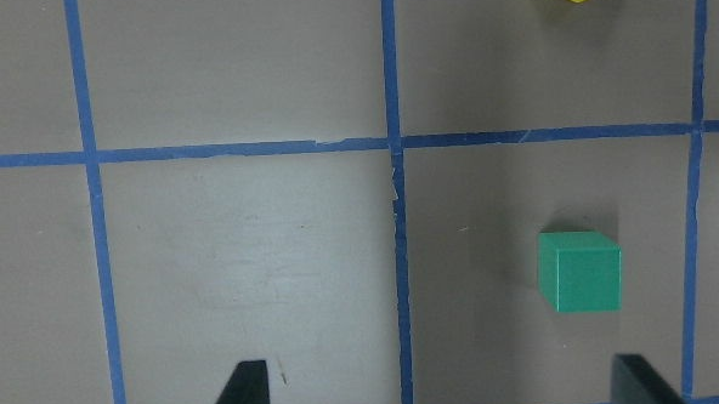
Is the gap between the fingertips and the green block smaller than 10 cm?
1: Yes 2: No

2

